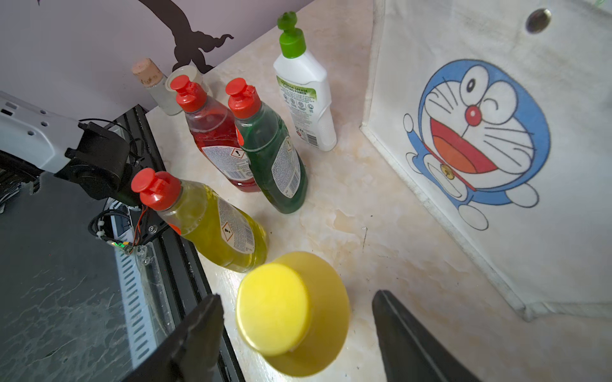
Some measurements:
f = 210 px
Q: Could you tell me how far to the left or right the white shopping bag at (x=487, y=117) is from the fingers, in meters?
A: right 0.15 m
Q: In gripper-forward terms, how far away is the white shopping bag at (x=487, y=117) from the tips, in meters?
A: 0.12 m
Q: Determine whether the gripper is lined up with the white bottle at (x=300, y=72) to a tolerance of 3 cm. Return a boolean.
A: false
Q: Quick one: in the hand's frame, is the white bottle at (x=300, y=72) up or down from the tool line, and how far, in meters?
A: up 0.08 m
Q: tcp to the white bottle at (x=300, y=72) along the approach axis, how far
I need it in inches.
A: 10 in
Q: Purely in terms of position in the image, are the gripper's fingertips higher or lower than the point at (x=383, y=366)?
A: higher
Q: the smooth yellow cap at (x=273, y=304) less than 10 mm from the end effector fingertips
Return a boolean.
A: false
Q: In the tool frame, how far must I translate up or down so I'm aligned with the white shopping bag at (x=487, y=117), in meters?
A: up 0.06 m
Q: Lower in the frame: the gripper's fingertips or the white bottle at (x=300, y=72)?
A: the gripper's fingertips
